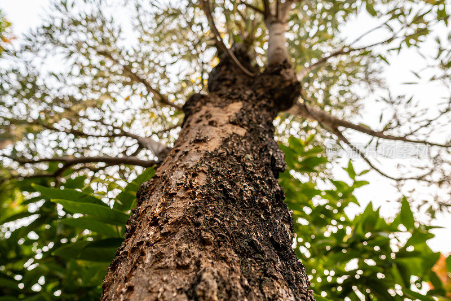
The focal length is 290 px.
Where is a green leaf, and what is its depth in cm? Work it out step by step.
Position in the image: (94, 211)
Opposite edges: (51, 200), (126, 219)
Apparent size = sqrt((126 - 51)^2 + (219 - 200)^2) = 77 px
Real size: about 17.1 cm
Distance = focal length * real size / apparent size = 290 * 17.1 / 77 = 64.4 cm
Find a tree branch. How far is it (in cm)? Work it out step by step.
Position in the image: (87, 160)
Opposite edges: (1, 155), (157, 161)
Apparent size = sqrt((157 - 1)^2 + (161 - 155)^2) = 156 px
Real size: about 48.4 cm
Distance = focal length * real size / apparent size = 290 * 48.4 / 156 = 90.0 cm
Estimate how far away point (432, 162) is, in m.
1.148
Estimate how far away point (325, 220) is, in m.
0.949
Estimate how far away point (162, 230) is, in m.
0.456
